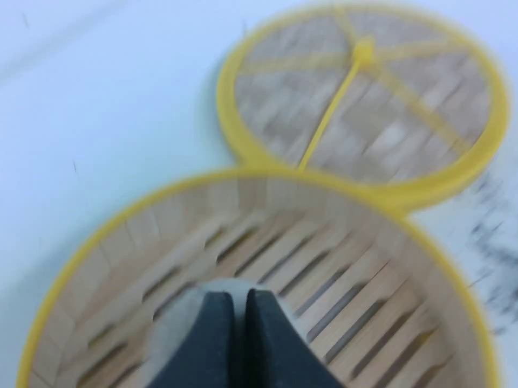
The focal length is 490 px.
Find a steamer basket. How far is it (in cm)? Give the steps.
Position in the image: (361, 95)
Edge pixels: (229, 57), (502, 137)
Apparent size = sqrt((502 - 229)^2 + (137 - 57)^2) = 284 px
Real size: about 20.5 cm
Distance = focal length * real size / apparent size = 490 * 20.5 / 284 = 35.4 cm
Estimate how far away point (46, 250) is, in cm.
33.8
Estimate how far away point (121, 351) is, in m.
0.27
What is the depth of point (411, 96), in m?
0.34
